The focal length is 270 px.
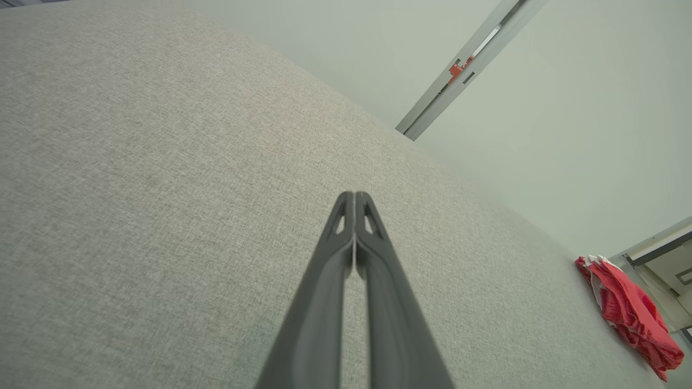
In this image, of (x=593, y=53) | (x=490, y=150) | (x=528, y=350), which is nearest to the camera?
(x=528, y=350)

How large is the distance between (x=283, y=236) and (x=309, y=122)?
0.517 feet

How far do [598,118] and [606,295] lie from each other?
0.518 metres

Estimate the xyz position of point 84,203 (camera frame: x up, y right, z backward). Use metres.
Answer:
(-0.010, -0.146, -0.140)

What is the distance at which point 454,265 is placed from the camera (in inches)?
10.88

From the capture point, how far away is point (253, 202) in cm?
19.5

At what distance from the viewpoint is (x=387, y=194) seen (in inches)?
11.55

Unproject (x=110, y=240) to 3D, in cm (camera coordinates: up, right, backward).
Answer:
(-3.0, -12.8, -13.7)

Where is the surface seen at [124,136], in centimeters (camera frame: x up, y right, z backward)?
(3.3, -15.2, -17.5)

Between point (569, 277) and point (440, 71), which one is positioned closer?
point (569, 277)

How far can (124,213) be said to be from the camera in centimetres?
14.8

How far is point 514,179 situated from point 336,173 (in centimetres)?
80.9

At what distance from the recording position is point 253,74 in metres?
0.311

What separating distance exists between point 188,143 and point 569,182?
3.475ft

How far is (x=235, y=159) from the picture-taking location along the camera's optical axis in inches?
8.36

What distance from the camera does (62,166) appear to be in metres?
0.145

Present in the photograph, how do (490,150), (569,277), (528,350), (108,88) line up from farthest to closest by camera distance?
(490,150)
(569,277)
(528,350)
(108,88)

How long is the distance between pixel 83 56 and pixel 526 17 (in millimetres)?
796

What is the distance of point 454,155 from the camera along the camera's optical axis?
0.824 m

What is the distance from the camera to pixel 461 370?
20.4 centimetres

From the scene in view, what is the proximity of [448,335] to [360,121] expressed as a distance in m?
0.289

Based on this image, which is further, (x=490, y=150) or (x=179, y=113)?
(x=490, y=150)

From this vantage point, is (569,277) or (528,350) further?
(569,277)
